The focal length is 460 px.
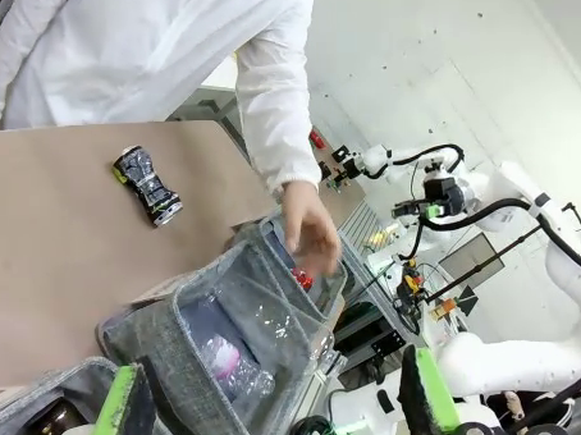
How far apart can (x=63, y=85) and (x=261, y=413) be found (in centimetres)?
63.1

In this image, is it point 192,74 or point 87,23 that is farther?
point 192,74

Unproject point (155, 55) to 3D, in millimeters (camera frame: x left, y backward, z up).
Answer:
(230, -751, 284)

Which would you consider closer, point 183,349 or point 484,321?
point 183,349

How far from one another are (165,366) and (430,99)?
3160mm

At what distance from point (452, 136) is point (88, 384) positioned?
3230 millimetres

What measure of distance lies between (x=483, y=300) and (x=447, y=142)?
1.239m

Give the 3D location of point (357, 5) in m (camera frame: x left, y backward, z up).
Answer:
(-0.521, -3.217, 1.585)

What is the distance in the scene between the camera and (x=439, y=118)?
322.5 cm

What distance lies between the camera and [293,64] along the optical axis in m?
0.865

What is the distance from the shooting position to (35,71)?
69.6 centimetres

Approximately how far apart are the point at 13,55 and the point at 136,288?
45.9 cm

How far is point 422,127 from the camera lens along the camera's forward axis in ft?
10.771

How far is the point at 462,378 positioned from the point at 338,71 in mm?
2884

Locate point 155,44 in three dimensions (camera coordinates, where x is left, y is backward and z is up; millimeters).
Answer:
(226, -735, 300)

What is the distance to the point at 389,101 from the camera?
3.317 m

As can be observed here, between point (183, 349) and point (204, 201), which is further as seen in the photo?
point (204, 201)

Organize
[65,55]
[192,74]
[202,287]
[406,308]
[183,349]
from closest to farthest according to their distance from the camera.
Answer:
1. [183,349]
2. [202,287]
3. [65,55]
4. [192,74]
5. [406,308]

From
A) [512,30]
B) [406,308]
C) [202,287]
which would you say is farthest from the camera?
[512,30]

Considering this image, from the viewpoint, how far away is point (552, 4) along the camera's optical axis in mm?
2730

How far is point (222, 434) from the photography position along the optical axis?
46.4 cm

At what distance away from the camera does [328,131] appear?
138.51 inches

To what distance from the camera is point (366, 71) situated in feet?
10.889
